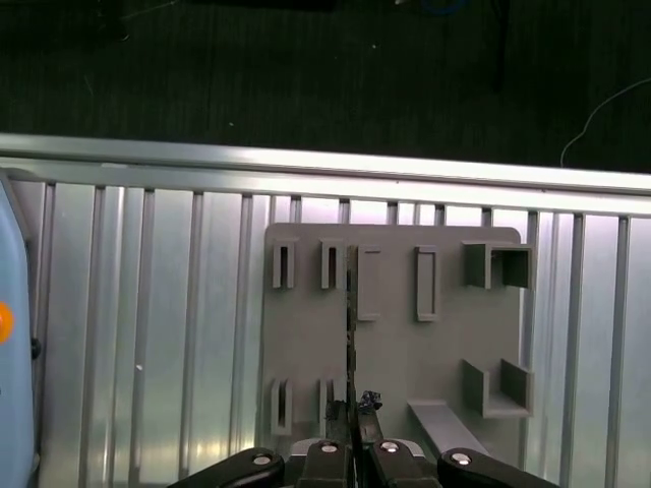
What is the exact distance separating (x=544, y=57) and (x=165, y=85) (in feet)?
3.631

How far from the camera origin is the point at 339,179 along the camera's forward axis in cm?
33.0

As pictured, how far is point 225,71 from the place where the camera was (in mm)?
1125

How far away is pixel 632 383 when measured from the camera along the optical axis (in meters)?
0.338

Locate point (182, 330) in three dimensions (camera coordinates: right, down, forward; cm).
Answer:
(-11.4, 6.6, 32.4)

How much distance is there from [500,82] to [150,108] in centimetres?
101.0

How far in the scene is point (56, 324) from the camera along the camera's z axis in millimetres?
320

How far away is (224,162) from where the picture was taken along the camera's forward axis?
12.78 inches

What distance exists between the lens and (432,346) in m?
0.326

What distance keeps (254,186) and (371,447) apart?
251 millimetres

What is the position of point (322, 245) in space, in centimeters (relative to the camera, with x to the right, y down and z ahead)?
(-0.1, -0.3, 30.5)

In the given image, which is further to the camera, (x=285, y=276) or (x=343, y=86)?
(x=343, y=86)

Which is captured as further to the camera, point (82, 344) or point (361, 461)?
point (82, 344)

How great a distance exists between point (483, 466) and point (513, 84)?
1309 millimetres

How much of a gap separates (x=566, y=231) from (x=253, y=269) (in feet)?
0.864

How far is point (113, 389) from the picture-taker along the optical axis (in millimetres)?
323

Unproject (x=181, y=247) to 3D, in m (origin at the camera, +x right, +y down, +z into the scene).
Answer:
(-0.115, -0.001, 0.324)

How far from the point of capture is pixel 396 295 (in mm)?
324

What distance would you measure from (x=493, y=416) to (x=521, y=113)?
3.691ft

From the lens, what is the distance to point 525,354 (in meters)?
0.336

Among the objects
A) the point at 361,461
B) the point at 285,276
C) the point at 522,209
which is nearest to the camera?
the point at 361,461

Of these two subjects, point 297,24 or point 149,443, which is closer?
point 149,443

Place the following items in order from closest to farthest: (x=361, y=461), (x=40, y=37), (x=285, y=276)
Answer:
(x=361, y=461) < (x=285, y=276) < (x=40, y=37)
